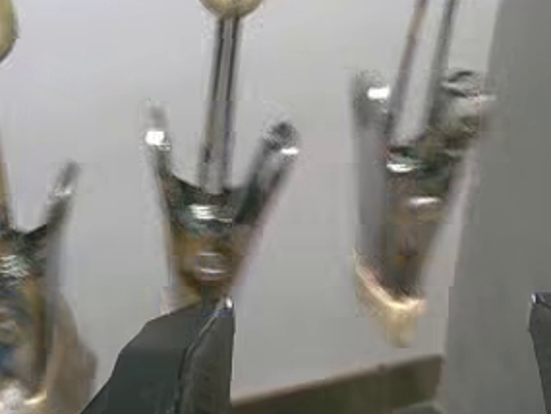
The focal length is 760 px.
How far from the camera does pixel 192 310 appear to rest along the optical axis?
0.091 meters

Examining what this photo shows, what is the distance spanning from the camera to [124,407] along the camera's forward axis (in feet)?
0.234

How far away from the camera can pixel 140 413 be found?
0.232 ft

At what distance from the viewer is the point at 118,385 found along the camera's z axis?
0.074 m
